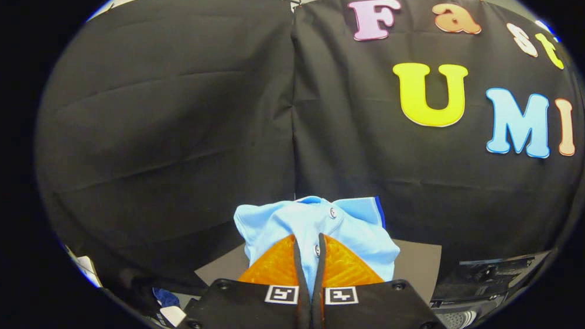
<question>Which has more distance from the camera: the surface at (356,263) or the surface at (402,140)?
Options: the surface at (402,140) | the surface at (356,263)</question>
<answer>the surface at (402,140)</answer>
<question>Which has more distance from the camera: the surface at (339,84) or the surface at (304,156)?
Options: the surface at (339,84) | the surface at (304,156)</question>
<answer>the surface at (304,156)</answer>
<question>Taking 50 cm as the threshold, is the surface at (247,151) beyond it from the camera?
Options: Yes | No</question>
<answer>Yes</answer>
<question>Checking: how far is the surface at (296,37) from my camera right now?
Options: 44.5 cm | 75.8 cm | 219.6 cm | 129.0 cm</question>
<answer>75.8 cm</answer>
<question>What's the distance to the surface at (362,58) from the camera position?
Options: 103.9 cm | 66.9 cm | 43.1 cm | 161.3 cm</question>
<answer>66.9 cm</answer>
<question>Measure how far the surface at (304,156) and the surface at (362,58) are from each other.
Options: 14.6 cm | 36.6 cm | 23.1 cm | 57.9 cm</question>
<answer>57.9 cm</answer>
